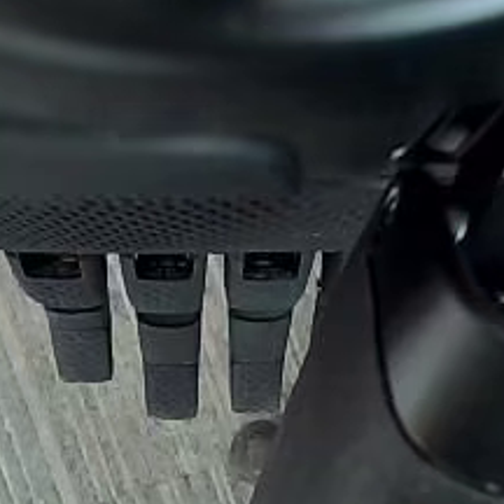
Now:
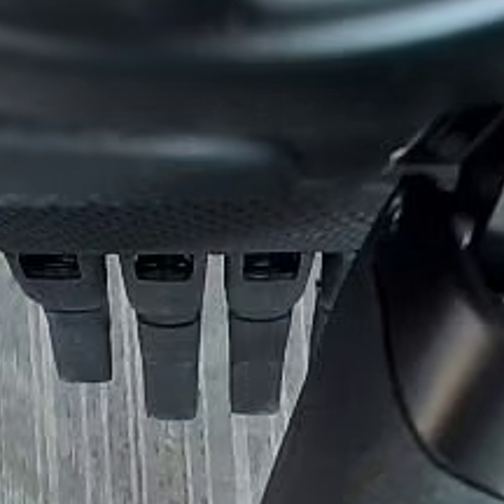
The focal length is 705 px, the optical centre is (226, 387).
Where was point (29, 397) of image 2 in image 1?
hidden
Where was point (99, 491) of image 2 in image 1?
hidden
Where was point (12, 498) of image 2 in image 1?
hidden
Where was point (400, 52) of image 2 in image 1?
on the gripper
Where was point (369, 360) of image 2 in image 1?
on the gripper
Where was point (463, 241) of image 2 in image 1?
on the gripper
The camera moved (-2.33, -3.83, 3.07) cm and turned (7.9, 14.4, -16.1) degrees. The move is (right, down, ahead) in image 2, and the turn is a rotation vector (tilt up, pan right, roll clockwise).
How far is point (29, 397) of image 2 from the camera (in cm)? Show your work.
Match in image 1: hidden, so can't triangulate
Estimated depth ≈ 53.2 cm
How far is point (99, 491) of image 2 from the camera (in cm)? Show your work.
Match in image 1: hidden, so can't triangulate
Estimated depth ≈ 53.8 cm
